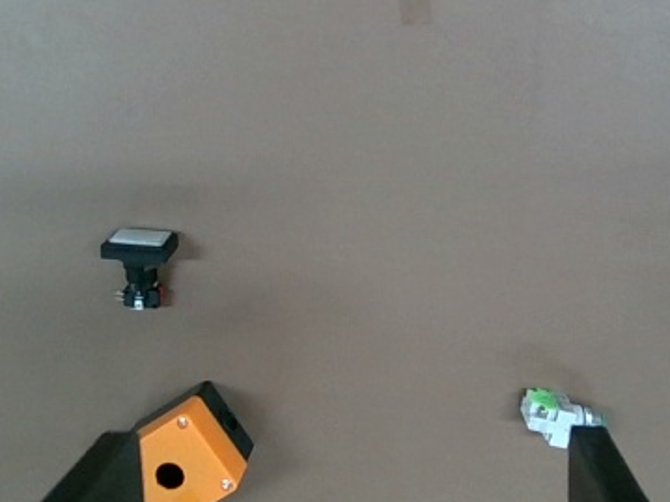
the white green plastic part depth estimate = 56.5cm
